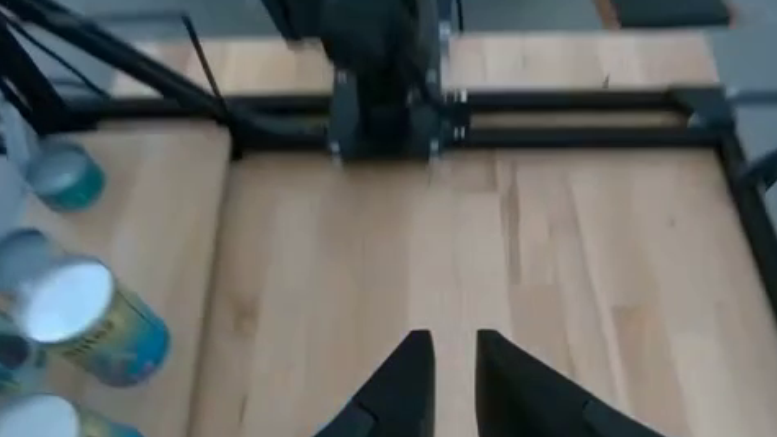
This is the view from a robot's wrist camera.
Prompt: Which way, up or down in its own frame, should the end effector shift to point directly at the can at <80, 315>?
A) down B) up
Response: A

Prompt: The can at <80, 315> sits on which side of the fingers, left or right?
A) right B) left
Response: B

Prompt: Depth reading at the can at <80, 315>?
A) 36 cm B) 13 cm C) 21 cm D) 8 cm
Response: A

